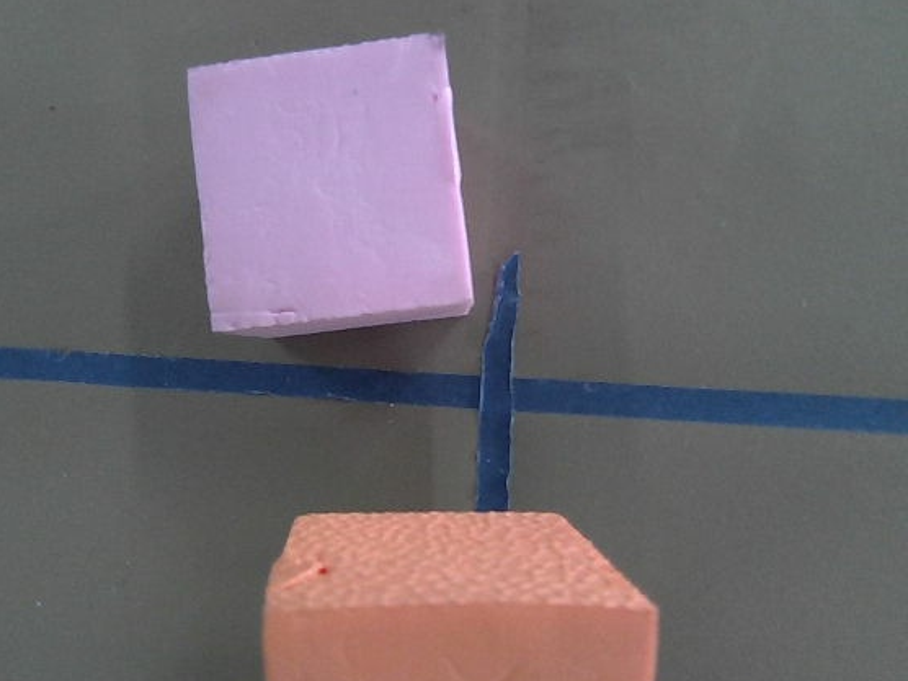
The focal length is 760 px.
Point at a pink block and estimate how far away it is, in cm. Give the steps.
Location: (325, 152)
Endpoints: (199, 201), (459, 173)
Apparent span = √((459 - 199)² + (201 - 173)²) = 262 px
Actual span ≈ 5.9 cm
Depth = focal length · actual span / apparent span = 760 · 5.9 / 262 = 17.1 cm
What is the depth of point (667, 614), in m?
0.215
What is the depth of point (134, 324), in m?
0.232
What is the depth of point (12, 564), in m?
0.230
